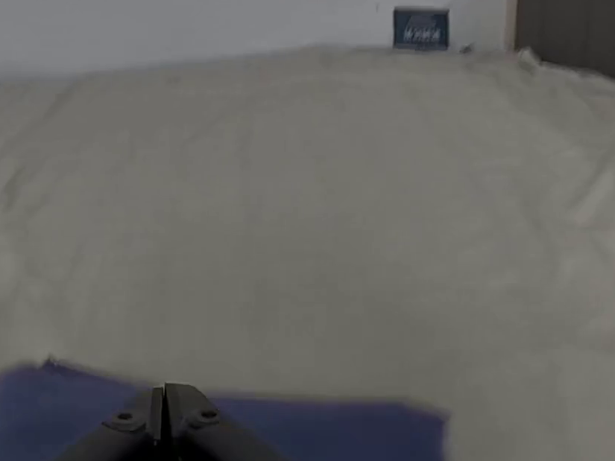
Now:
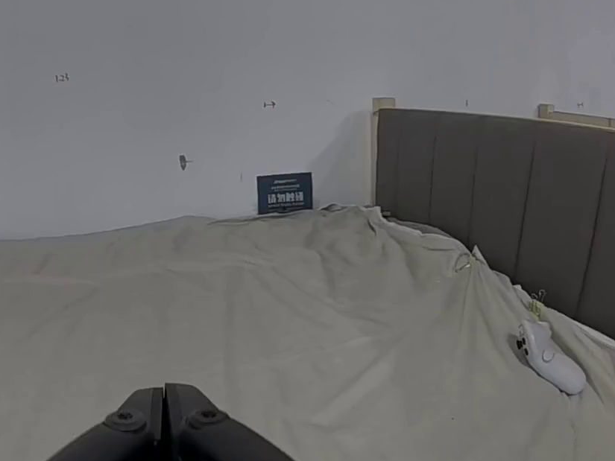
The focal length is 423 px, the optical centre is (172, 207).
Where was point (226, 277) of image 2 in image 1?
[404, 91]
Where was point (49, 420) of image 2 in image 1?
[279, 220]
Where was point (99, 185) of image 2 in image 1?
[222, 9]
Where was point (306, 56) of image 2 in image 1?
out of view
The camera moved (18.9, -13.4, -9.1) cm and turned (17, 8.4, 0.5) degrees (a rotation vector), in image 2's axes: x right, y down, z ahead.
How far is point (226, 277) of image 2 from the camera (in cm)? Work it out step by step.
Match in image 1: (404, 91)
Lens distortion: too large to triangulate
Depth ≈ 80.5 cm
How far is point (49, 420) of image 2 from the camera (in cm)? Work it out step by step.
Match in image 1: (279, 220)
Lens distortion: too large to triangulate
Depth ≈ 45.3 cm
